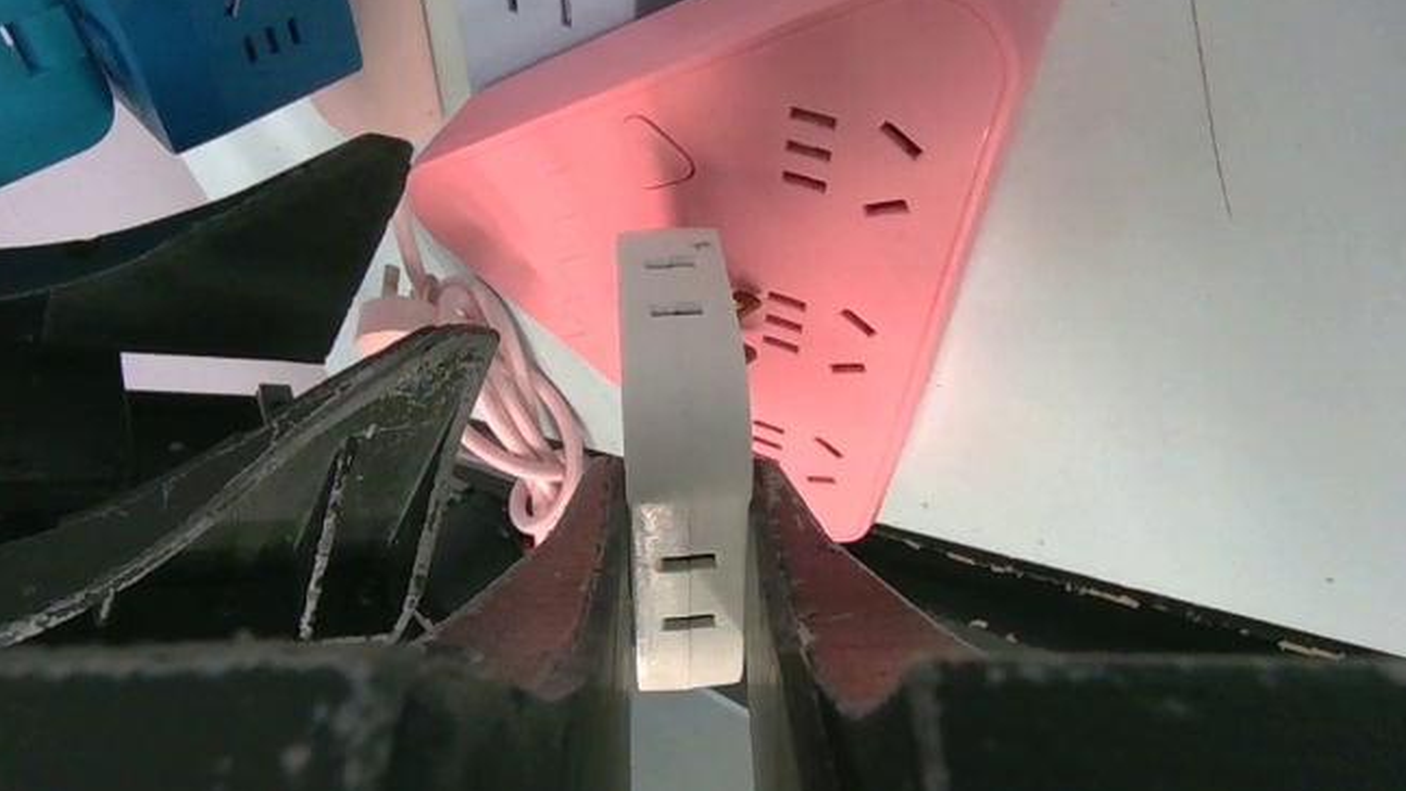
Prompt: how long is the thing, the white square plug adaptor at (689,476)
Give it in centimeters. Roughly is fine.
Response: 7 centimeters

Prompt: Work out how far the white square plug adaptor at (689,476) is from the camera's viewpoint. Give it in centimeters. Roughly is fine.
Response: 12 centimeters

